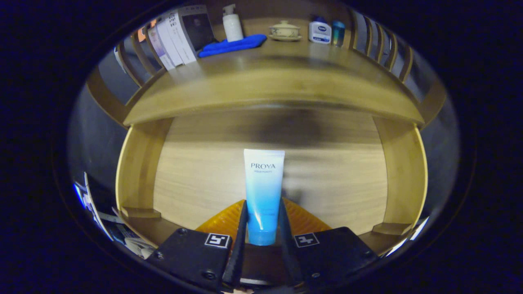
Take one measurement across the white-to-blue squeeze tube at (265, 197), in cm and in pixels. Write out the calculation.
True size: about 3.3 cm
Opposite edges: (246, 197), (280, 198)
Size in the image = sqrt((280 - 246)^2 + (198 - 197)^2) = 34 px
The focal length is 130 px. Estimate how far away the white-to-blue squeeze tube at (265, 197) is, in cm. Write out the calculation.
Distance from the camera = focal length * true size / size in the image = 130 * 3.3 / 34 = 12.6 cm
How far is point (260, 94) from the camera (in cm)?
11.1
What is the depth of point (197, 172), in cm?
21.0
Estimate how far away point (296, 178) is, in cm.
19.5
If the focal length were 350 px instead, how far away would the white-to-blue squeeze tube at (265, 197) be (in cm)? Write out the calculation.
Distance from the camera = focal length * true size / size in the image = 350 * 3.3 / 34 = 34.0 cm
